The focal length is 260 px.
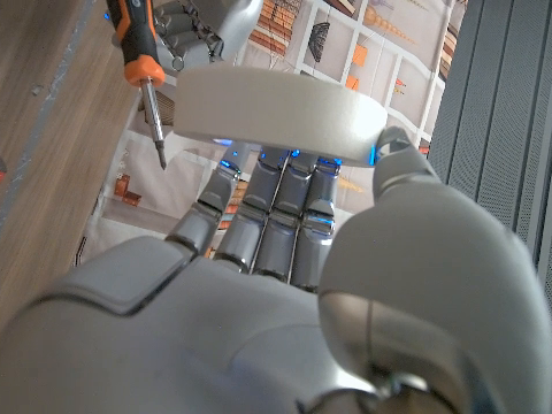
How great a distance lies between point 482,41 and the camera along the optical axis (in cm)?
168.3

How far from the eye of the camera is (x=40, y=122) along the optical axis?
338 mm

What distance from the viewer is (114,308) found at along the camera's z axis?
0.057m

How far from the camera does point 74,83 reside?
0.378 metres

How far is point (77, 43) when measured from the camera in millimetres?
358

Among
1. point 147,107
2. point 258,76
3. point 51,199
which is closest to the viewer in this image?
point 258,76

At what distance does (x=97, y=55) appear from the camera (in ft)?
1.349

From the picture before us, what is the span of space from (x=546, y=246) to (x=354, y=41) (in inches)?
43.41

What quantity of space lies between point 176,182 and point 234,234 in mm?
558

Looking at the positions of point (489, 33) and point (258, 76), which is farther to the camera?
point (489, 33)

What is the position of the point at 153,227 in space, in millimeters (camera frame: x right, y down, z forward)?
(-289, 45, 610)

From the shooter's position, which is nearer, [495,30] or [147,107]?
[147,107]

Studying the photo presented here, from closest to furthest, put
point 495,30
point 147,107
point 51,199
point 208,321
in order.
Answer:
point 208,321, point 147,107, point 51,199, point 495,30

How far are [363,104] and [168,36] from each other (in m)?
0.266

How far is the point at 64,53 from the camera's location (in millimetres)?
342

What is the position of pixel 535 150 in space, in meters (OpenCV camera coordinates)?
(1.224, -0.246, 1.185)

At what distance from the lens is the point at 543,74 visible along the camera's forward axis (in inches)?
49.78

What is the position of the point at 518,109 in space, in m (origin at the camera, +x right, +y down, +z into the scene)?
(1.264, -0.467, 1.320)

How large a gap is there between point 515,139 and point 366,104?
1701 millimetres

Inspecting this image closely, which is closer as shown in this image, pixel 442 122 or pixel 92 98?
pixel 92 98

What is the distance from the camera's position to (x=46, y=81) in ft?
1.070

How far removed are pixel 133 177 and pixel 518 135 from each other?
5.631 ft

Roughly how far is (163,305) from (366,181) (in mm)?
786
